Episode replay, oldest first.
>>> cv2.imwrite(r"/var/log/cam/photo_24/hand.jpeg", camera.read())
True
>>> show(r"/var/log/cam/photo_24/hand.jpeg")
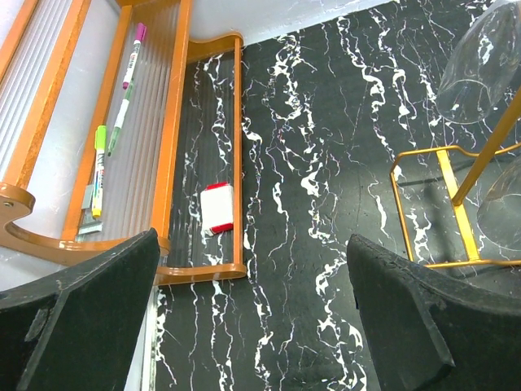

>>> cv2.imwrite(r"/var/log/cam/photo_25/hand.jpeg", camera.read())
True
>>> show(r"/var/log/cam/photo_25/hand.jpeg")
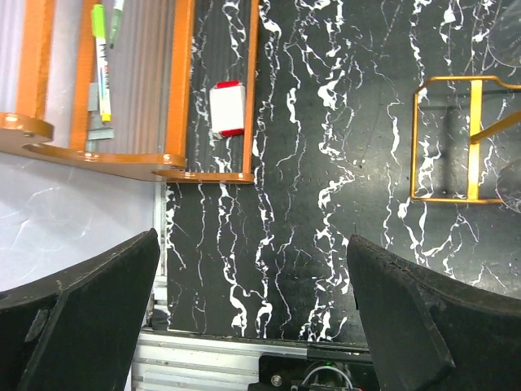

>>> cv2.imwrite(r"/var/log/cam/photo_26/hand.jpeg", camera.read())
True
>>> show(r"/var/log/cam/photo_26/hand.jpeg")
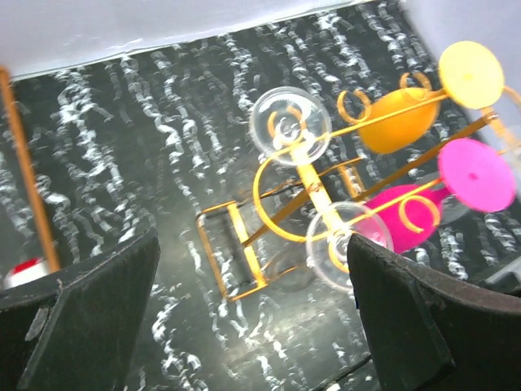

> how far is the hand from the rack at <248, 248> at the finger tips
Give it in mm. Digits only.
383
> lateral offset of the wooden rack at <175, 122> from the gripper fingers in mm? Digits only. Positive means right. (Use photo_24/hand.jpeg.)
-100
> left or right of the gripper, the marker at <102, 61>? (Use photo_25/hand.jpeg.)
left
